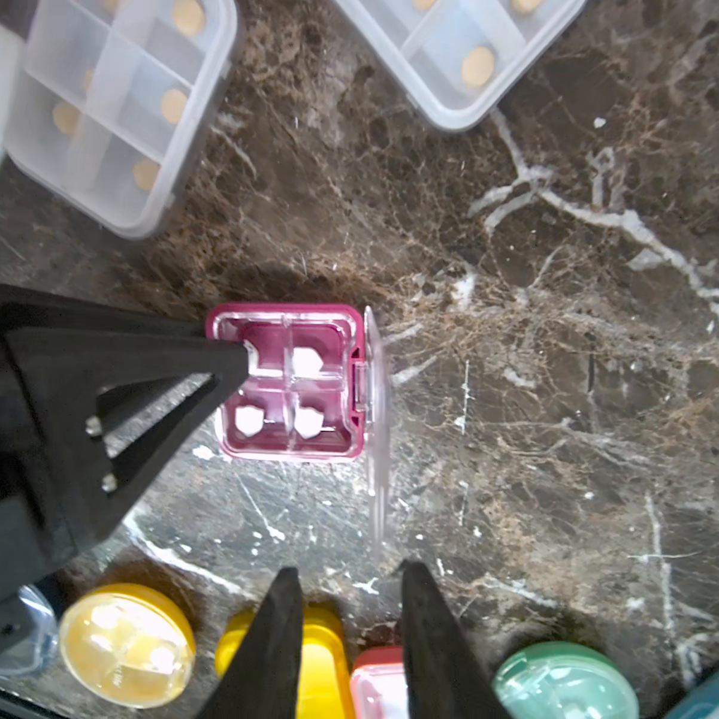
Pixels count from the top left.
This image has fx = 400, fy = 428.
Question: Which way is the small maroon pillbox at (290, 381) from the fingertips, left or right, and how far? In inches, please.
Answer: left 1.2 inches

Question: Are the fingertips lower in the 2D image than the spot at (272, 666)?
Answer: no

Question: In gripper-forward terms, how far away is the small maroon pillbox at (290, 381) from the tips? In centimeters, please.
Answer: 9.6 centimeters

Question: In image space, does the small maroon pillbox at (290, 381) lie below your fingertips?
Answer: no

